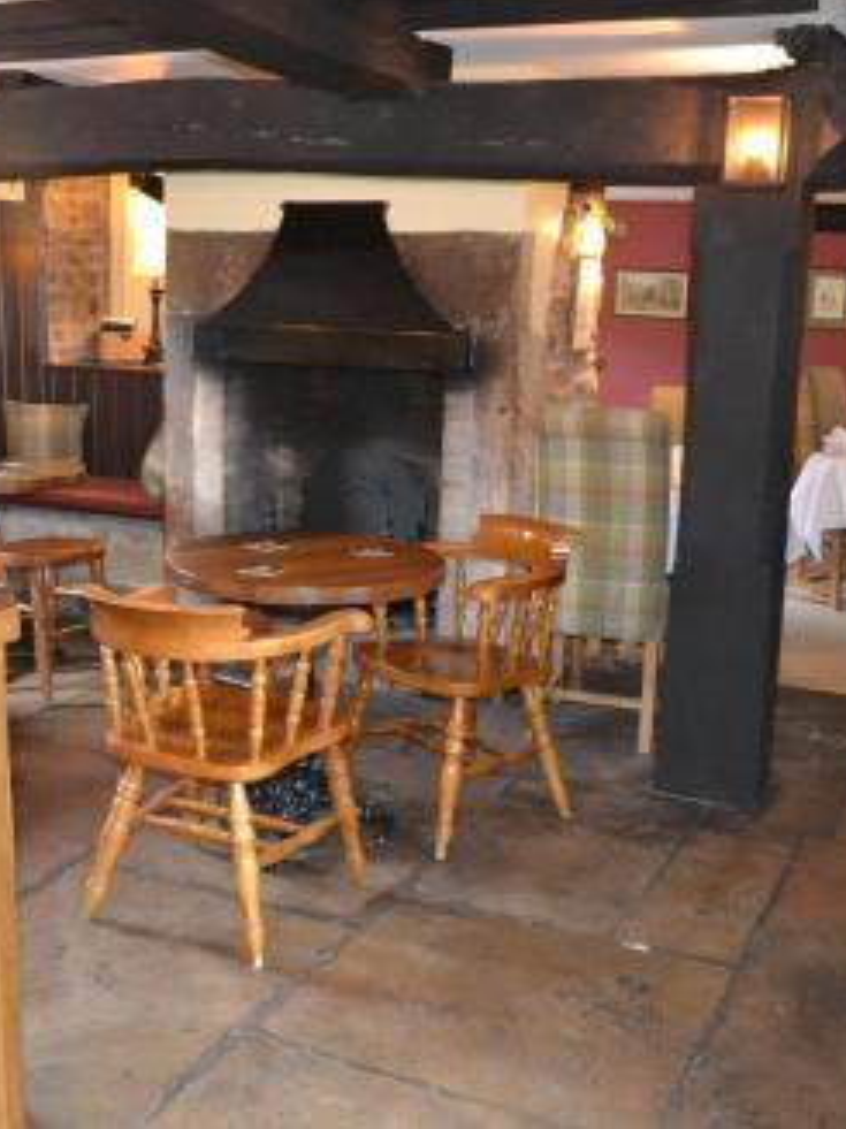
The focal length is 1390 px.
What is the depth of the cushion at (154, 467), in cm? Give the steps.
Edge pixels: (155, 429), (155, 499)
True span: about 30.5 cm
Apparent span = 499 - 429 = 70 px
Depth = focal length * true span / apparent span = 1390 * 30.5 / 70 = 605.6 cm
